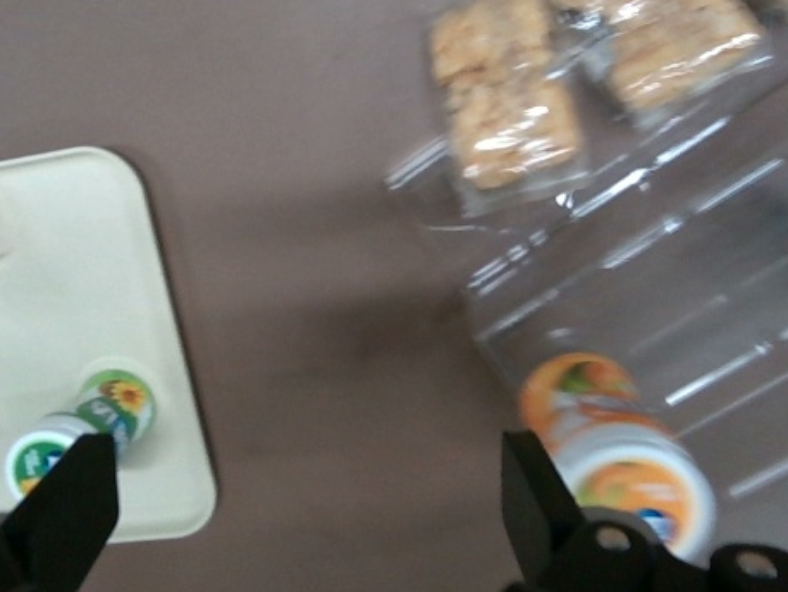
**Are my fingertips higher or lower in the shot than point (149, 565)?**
Higher.

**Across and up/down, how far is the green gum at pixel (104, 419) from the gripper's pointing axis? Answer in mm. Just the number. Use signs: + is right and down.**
[-142, 100]

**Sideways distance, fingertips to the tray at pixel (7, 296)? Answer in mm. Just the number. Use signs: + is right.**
-219

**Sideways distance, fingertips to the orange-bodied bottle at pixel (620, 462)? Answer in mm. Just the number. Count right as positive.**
101

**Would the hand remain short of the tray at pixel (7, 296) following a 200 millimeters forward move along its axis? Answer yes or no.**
Yes.

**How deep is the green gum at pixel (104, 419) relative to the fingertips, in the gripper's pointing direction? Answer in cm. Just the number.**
22.6

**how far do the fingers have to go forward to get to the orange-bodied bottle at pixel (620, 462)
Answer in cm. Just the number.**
6.9

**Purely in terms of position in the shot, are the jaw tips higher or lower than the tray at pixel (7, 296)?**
Lower.

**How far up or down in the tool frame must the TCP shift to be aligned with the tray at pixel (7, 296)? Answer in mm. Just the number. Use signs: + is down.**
38

